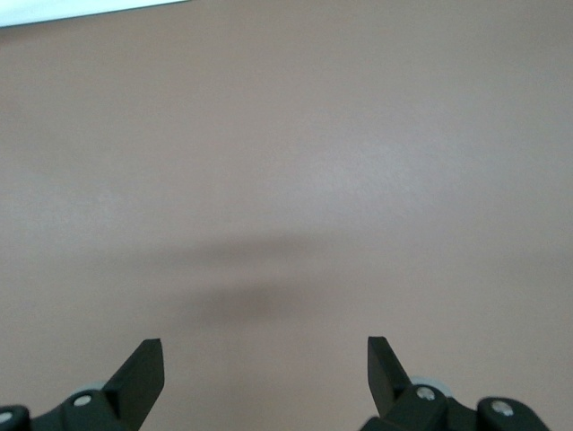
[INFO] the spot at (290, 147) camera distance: 47.8 centimetres
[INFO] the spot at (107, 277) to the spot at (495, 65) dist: 61.1 centimetres
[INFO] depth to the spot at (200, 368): 49.3 centimetres
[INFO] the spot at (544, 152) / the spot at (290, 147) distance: 33.3 centimetres
